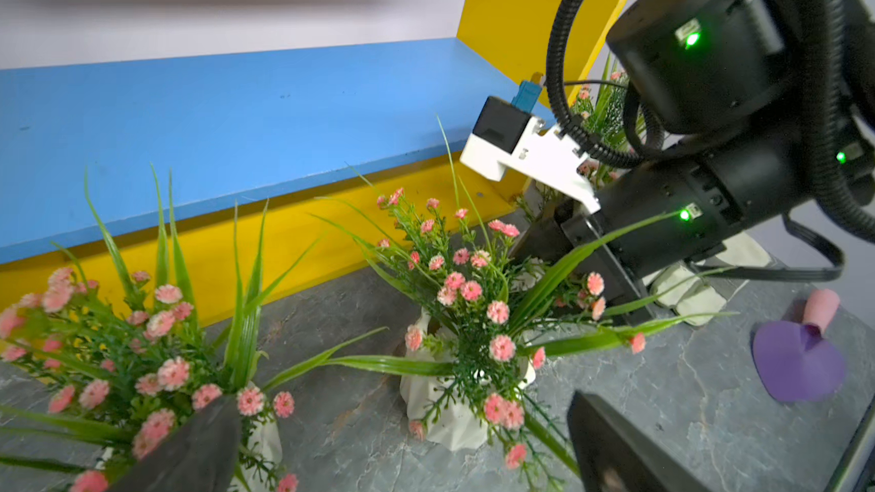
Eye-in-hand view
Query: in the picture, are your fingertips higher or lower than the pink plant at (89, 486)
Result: higher
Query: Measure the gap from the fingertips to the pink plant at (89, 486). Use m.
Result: 0.105 meters
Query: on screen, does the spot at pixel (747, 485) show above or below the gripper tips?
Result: below
